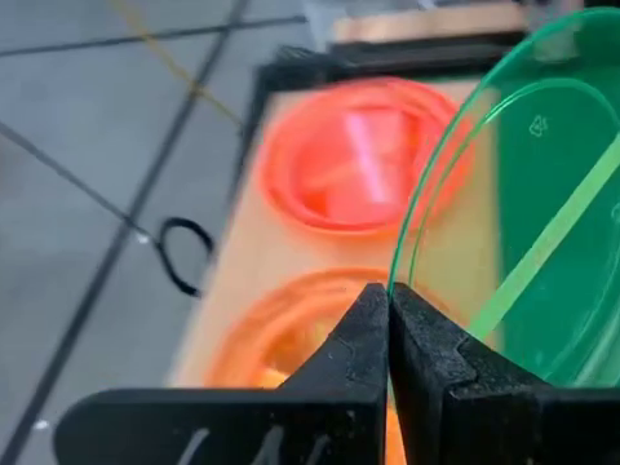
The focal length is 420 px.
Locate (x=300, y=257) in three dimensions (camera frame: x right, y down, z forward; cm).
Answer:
(-0.6, 1.7, 28.4)

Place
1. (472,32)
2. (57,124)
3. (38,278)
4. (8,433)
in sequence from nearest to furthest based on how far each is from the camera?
(472,32) < (8,433) < (38,278) < (57,124)

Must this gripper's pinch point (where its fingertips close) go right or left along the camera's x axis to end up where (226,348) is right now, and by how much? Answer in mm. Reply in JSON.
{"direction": "left", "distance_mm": 70}

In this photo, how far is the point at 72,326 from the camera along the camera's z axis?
1.773 m

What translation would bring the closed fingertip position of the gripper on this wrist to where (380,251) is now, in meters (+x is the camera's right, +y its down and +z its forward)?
(0.026, -0.008, 0.162)

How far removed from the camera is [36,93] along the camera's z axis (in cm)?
270.6

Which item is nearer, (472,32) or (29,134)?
(472,32)

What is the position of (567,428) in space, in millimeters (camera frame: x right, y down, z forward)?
(21, 16, 32)

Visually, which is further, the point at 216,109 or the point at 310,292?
the point at 216,109

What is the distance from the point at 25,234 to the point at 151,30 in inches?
58.58

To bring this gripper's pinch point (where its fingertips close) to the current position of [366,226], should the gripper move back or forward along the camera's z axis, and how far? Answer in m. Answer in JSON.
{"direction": "forward", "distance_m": 0.169}

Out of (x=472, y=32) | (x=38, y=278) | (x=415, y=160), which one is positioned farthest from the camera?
(x=38, y=278)

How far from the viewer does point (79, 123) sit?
2.404 m

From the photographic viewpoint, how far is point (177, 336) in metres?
1.600

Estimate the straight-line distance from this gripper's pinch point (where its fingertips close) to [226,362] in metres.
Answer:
0.166

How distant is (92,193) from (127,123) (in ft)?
1.463

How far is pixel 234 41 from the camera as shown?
246.7 cm

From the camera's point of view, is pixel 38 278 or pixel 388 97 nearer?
pixel 388 97

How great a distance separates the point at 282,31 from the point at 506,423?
263.7cm

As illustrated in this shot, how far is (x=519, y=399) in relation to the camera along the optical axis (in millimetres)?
38

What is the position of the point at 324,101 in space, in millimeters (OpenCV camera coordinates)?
(13, -106, 340)

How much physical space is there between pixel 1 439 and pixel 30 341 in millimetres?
364

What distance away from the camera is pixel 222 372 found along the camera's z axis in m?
0.246

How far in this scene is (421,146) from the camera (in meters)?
0.300

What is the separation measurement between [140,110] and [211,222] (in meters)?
0.970

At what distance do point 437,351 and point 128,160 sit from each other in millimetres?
2273

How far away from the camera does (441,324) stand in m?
0.078
